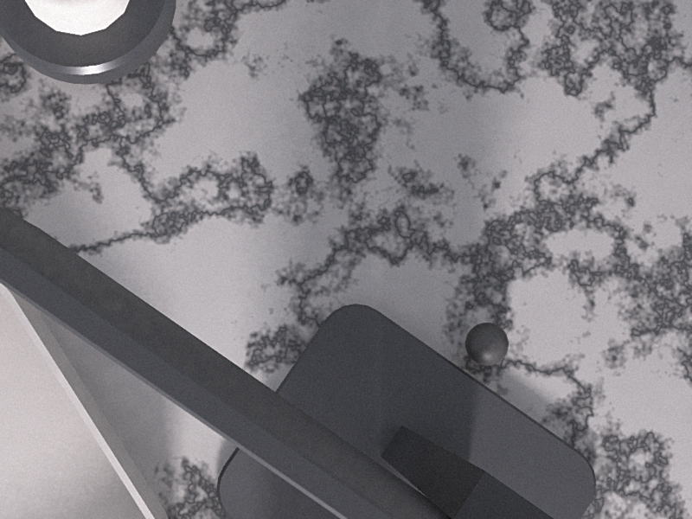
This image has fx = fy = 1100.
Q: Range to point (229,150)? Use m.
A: 0.757 m
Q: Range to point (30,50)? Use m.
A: 0.715 m
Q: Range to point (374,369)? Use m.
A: 0.743 m
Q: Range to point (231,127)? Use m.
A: 0.758 m
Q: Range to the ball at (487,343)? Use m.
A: 0.732 m
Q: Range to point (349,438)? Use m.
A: 0.738 m
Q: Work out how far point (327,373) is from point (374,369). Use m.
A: 0.032 m
